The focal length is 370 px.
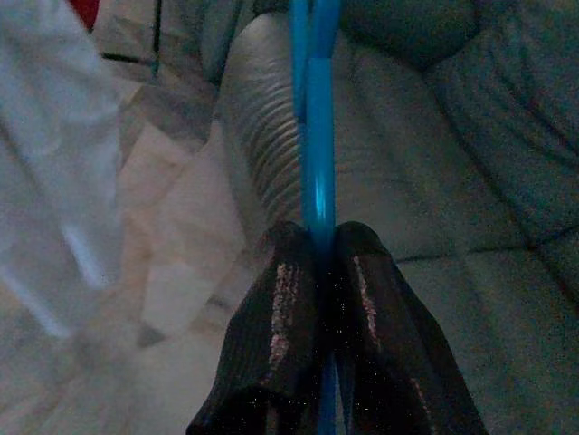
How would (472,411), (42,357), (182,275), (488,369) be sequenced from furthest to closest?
(182,275)
(42,357)
(488,369)
(472,411)

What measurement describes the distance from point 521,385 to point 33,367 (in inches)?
29.20

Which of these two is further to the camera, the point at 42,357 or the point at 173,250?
the point at 173,250

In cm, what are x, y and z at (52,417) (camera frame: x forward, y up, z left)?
(57.7, -32.3, 38.5)

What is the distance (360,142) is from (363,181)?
0.244 ft

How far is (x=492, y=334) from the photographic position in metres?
0.475

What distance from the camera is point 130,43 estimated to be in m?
1.035

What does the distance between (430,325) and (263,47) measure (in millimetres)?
644

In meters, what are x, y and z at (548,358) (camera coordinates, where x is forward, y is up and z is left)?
(0.499, -0.198, -0.362)

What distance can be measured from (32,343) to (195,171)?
0.488 metres

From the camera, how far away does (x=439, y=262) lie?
494 mm

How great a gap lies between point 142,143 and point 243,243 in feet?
1.167

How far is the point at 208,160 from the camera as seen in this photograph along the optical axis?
37.05 inches

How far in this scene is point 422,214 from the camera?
52.7 centimetres

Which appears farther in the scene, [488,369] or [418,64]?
[418,64]

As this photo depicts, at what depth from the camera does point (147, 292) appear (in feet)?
2.399

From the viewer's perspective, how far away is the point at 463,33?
0.844 meters

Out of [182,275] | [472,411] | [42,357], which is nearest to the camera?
[472,411]

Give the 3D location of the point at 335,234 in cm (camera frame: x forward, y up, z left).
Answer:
(8.9, -0.4, -1.1)

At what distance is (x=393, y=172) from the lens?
54.9 cm

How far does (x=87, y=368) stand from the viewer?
0.627 metres

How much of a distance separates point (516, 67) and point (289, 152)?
56.0 centimetres
